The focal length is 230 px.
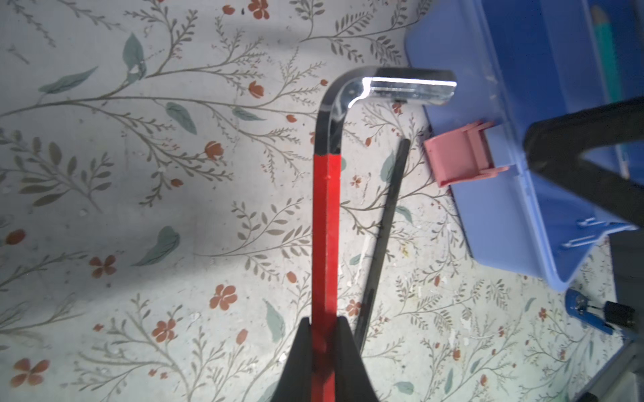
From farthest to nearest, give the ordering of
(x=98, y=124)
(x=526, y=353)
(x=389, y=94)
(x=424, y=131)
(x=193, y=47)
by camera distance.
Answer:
(x=526, y=353) → (x=424, y=131) → (x=193, y=47) → (x=98, y=124) → (x=389, y=94)

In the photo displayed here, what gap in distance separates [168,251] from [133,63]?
11.1 cm

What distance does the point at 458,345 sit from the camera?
0.245 m

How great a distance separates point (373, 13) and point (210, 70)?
6.48 inches

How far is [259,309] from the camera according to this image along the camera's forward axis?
163 millimetres

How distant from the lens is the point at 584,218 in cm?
25.1

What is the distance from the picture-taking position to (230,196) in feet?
0.520

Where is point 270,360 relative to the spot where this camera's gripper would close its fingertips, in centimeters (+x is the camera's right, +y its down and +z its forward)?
(-3.7, 5.7, 7.0)

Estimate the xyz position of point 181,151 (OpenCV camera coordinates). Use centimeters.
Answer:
(-9.2, -3.0, 14.8)

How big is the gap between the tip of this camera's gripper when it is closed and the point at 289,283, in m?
0.082

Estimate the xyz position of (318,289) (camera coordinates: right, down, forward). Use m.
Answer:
(-0.001, 0.031, 0.086)

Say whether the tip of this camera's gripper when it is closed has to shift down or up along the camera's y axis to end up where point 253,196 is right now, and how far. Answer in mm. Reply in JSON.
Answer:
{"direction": "up", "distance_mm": 54}

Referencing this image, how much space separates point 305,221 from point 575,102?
269mm

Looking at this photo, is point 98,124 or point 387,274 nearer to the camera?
point 98,124

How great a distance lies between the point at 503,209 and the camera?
0.661 feet

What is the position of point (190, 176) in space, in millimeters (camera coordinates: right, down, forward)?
(-87, -15, 149)

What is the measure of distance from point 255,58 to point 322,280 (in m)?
0.162

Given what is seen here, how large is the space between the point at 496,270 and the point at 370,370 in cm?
19.8

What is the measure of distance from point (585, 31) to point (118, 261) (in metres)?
0.378

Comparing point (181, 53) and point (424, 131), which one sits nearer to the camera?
point (181, 53)

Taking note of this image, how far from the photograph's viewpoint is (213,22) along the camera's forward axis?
0.159m

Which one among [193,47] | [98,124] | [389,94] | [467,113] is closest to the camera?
[389,94]

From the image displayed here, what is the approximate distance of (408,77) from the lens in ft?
0.264

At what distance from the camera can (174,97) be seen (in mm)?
147

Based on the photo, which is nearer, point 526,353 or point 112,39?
point 112,39

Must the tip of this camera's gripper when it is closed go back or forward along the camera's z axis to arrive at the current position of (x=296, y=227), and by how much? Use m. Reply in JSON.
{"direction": "forward", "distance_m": 0.083}

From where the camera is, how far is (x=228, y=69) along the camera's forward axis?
0.531 ft
